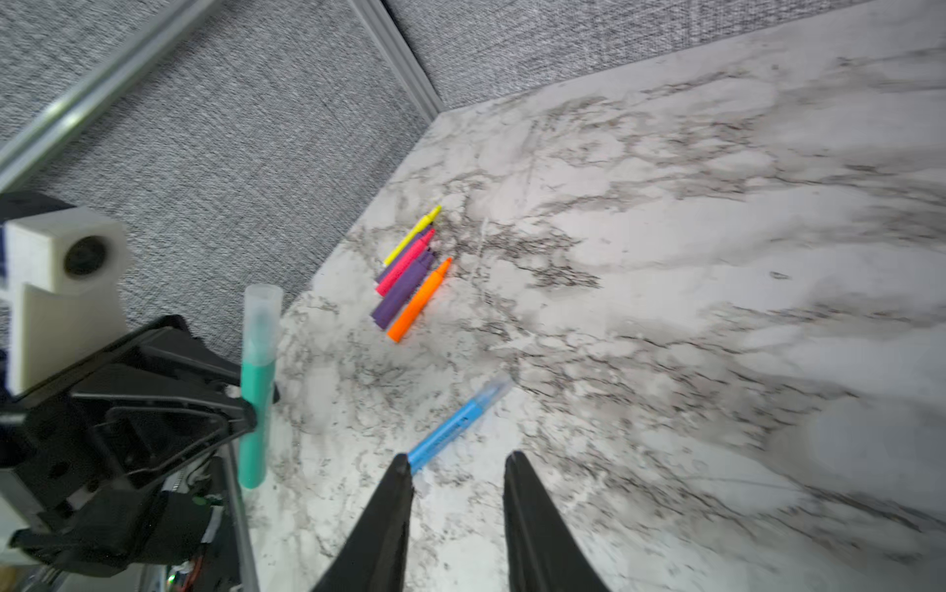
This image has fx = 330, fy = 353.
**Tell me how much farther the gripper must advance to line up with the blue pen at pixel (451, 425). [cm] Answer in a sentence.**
Counting only the direction the gripper points, the blue pen at pixel (451, 425) is ahead of the jaw tips by 13.6 centimetres.

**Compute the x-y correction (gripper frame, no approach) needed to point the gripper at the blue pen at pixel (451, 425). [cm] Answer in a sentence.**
The alignment correction needed for the blue pen at pixel (451, 425) in the end effector's frame is 1.0 centimetres left and 13.1 centimetres down.

